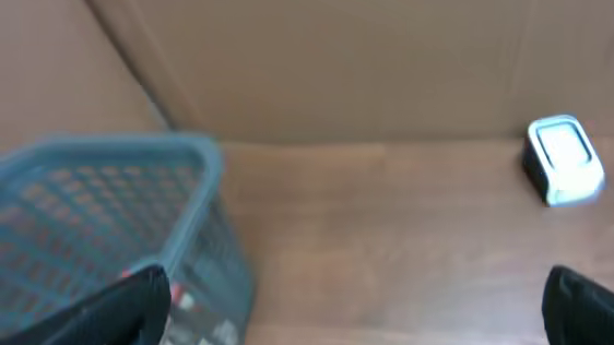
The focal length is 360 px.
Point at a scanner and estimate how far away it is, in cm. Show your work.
Location: (564, 159)
Opposite edges: (538, 119), (581, 201)
Span in the image = √((581 - 538)² + (201 - 119)²) = 93 px
Actual span ≈ 16.3 cm
Depth = focal length × actual span / span in the image = 360 × 16.3 / 93 = 63.1 cm
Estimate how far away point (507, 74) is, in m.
0.62
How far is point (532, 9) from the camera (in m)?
0.53
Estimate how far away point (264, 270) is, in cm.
60.7
